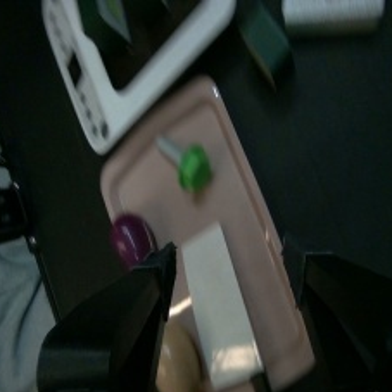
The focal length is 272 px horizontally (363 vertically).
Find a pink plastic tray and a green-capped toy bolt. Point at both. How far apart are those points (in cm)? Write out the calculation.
Pink plastic tray: pixel (256, 208), depth ≈ 23.7 cm
Green-capped toy bolt: pixel (196, 168), depth ≈ 23.0 cm
Difference across the image ≈ 5.8 cm
Depth difference = 23.7 - 23.0 = 0.7 cm
Distance = √(difference across the image² + depth difference²) = √(5.8² + 0.7²) = 5.8 cm
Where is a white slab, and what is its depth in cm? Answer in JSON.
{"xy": [220, 311], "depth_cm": 24.1}
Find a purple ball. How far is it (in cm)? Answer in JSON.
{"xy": [130, 237], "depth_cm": 24.8}
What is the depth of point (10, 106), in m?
0.34
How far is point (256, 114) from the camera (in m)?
0.24
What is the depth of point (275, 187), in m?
0.24
